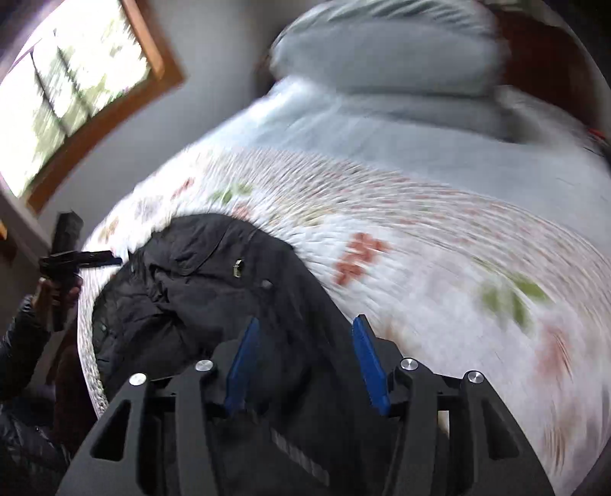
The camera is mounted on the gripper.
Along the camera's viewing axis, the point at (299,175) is 19.4 inches out.
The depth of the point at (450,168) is 15.2 inches.
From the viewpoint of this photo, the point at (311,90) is 29.6 inches away.
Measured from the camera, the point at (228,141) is 28.6 inches away.
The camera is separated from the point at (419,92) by 18.2 inches.
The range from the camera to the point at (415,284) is 10.6 inches.
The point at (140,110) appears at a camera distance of 38.0 inches.
